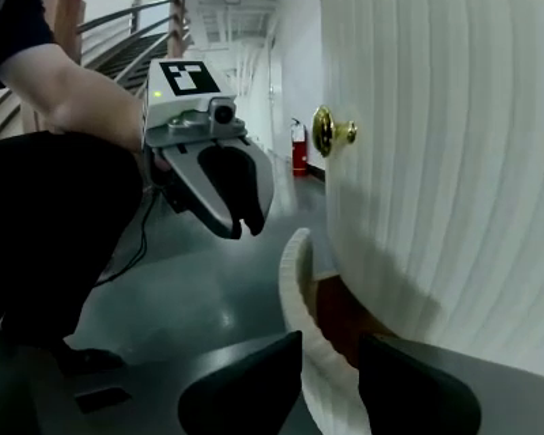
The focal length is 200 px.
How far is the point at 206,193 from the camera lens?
0.171 meters

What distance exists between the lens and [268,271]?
2.143 ft

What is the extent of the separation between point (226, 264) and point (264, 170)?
1.852 ft

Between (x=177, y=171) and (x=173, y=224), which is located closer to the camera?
(x=177, y=171)

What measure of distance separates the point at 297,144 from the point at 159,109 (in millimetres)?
1698

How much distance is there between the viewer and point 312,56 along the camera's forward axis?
1405mm

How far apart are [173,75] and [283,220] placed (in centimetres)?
82.1

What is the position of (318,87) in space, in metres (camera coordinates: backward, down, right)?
(-1.373, -0.969, 0.299)

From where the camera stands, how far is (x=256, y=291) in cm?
56.9

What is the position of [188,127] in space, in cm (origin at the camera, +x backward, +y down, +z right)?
(-20.1, -8.9, -8.5)

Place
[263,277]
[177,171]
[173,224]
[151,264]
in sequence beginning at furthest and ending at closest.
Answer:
[173,224] > [151,264] > [263,277] > [177,171]

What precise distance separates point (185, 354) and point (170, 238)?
63.8 cm

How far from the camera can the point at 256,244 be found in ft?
2.696

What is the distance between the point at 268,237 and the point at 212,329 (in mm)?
454

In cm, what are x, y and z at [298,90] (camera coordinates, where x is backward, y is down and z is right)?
(-184.3, -123.7, 20.1)

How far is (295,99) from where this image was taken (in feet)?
6.465

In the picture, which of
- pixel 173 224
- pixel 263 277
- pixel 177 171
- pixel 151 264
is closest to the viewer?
pixel 177 171

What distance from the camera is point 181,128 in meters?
0.198

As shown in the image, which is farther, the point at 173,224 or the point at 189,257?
the point at 173,224

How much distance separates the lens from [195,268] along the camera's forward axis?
716 mm

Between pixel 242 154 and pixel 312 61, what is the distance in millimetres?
1713

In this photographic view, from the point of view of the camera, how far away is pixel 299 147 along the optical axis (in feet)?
5.811

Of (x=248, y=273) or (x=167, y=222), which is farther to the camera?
(x=167, y=222)
